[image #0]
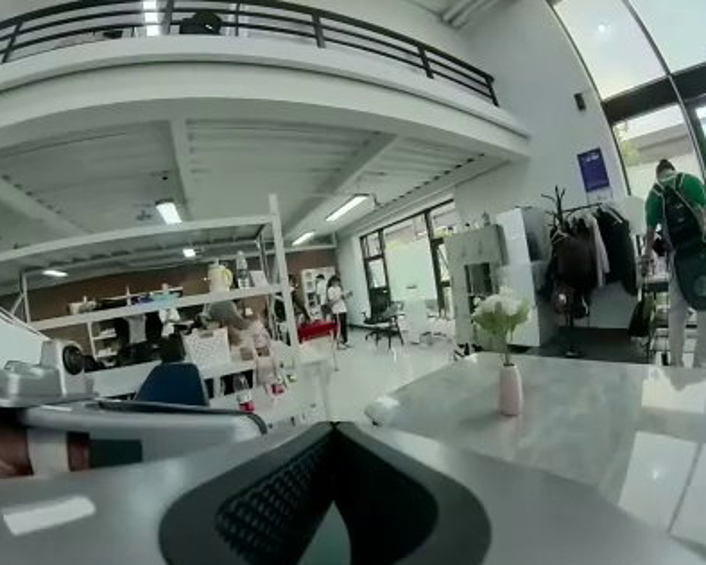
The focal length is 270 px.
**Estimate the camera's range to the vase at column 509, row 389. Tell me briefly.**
The vase at column 509, row 389 sits about 0.58 metres away.

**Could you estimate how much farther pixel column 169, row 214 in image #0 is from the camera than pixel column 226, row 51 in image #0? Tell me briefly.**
By about 1.47 metres.

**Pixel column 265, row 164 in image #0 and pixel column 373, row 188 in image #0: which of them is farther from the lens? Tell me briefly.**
It would be pixel column 373, row 188 in image #0.

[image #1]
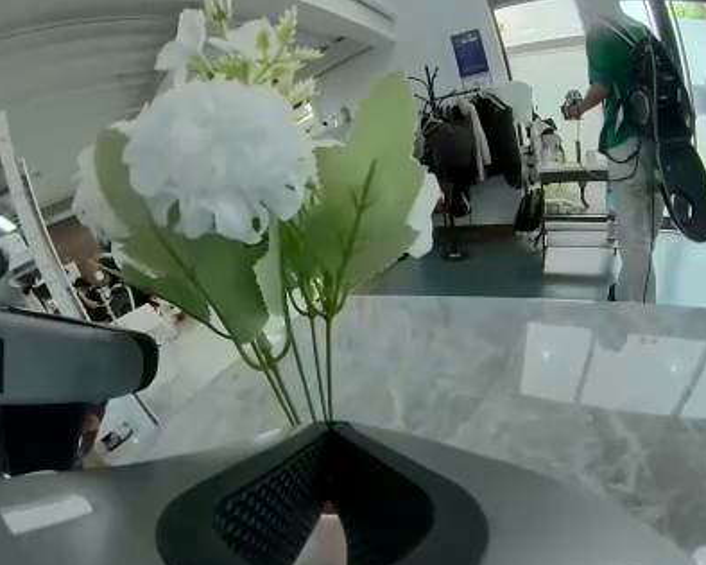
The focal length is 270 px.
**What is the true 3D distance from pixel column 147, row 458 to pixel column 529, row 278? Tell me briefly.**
The distance is about 2.39 metres.

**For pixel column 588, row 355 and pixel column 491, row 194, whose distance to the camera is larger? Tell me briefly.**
The farther one is pixel column 491, row 194.

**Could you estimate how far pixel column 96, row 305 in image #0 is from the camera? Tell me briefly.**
The camera is 1.16 metres from pixel column 96, row 305 in image #0.

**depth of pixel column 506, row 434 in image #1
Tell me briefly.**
The depth is 0.23 metres.

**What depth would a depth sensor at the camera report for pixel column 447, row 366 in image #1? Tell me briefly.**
0.34 metres or so.

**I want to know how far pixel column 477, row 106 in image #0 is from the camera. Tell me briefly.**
The depth is 2.53 metres.

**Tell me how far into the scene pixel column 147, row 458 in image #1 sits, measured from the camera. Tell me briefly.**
I'd estimate 0.27 metres.

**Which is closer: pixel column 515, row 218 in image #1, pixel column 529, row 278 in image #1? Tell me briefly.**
Pixel column 529, row 278 in image #1.

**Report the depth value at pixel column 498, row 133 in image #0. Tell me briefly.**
About 2.86 metres from the camera.

